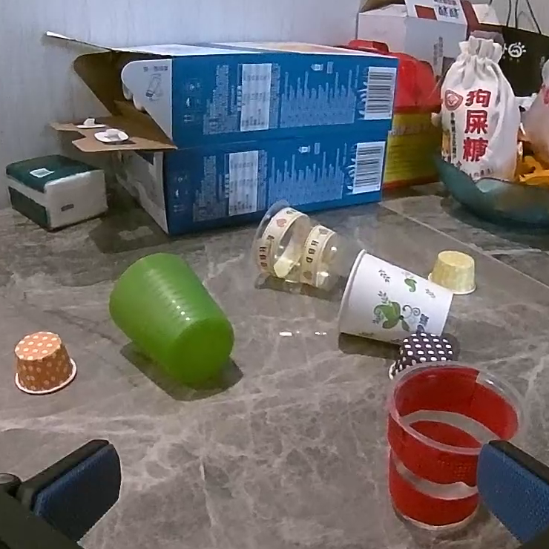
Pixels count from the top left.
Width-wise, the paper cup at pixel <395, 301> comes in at 58 mm.
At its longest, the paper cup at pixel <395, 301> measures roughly 82 mm.
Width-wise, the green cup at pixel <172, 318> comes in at 65 mm.
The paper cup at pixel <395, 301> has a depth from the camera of 416 mm.
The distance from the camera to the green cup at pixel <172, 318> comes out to 375 mm.
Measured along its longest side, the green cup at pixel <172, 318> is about 106 mm.
